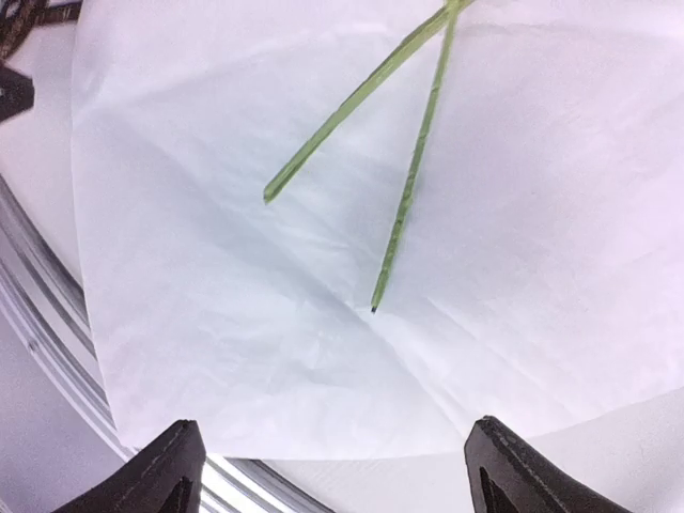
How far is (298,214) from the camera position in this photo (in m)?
0.213

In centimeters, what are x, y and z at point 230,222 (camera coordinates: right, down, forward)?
(-6.4, -2.1, 22.1)

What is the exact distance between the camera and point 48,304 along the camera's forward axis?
0.247 meters

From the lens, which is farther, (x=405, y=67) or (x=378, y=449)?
(x=378, y=449)

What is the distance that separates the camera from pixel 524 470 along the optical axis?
0.066 metres

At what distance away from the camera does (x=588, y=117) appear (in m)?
0.177

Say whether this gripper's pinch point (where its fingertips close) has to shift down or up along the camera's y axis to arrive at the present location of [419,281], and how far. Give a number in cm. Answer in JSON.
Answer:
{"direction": "up", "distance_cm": 3.7}

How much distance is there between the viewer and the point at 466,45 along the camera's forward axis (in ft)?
0.605

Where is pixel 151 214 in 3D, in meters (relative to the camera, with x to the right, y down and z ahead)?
(-0.125, -0.029, 0.230)

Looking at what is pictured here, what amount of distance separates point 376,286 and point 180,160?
0.149m

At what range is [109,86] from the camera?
22.5 centimetres

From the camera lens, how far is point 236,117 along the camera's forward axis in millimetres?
212

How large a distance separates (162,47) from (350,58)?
13.6cm

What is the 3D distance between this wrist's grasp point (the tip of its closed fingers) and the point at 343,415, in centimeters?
14.0

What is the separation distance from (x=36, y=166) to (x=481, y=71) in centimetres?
35.7

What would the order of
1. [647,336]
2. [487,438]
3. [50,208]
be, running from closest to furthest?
[487,438], [647,336], [50,208]

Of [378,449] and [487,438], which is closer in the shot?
[487,438]

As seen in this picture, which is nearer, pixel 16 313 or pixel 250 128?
pixel 250 128

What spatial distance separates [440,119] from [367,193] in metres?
0.061

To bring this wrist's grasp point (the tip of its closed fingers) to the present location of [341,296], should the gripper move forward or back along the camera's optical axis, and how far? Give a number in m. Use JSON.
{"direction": "forward", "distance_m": 0.121}

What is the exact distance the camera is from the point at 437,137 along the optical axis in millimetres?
195

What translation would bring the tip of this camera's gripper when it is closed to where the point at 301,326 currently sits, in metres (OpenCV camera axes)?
(-0.022, -0.009, 0.127)

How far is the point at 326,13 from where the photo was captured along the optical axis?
19.5 cm

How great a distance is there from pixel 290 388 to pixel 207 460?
9.3cm

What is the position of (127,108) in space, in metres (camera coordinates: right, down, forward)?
(-0.150, -0.108, 0.224)

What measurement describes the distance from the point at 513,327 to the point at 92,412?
0.329m

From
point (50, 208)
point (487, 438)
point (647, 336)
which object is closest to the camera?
point (487, 438)
